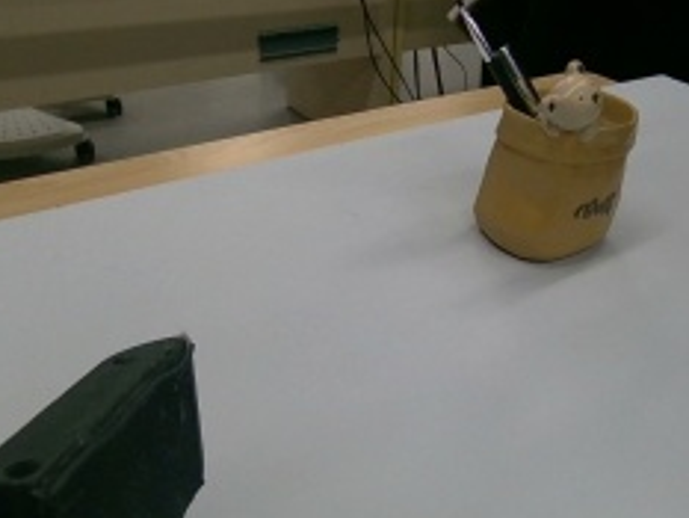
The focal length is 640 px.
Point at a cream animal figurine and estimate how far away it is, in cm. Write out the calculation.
Position in the image: (572, 102)
Opposite edges: (553, 89), (596, 121)
Size in pixels = √((596 - 553)² + (121 - 89)²) = 54 px
Physical size ≈ 2.6 cm
Distance = focal length · physical size / size in pixels = 640 · 2.6 / 54 = 30.8 cm
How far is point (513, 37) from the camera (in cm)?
151.6
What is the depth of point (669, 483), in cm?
24.9
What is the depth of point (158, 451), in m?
0.084
